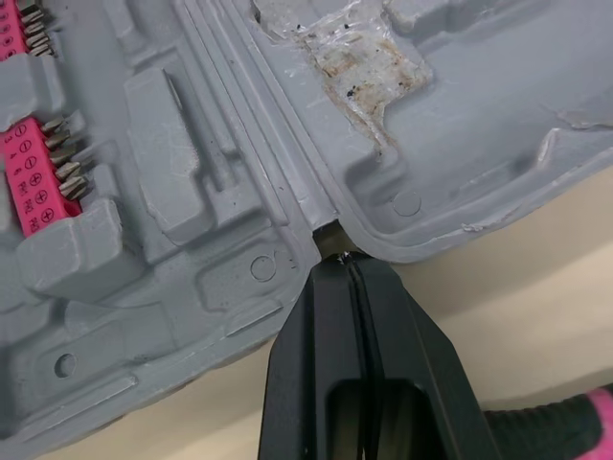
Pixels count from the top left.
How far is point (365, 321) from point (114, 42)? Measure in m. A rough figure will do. Around 0.16 m.
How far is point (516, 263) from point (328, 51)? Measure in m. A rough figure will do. Around 0.09 m.
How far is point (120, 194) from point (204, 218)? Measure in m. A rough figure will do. Around 0.04 m.
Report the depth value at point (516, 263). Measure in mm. The depth is 109 mm.
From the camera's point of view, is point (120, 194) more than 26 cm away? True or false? False
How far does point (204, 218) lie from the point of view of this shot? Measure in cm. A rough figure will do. That's 11 cm.
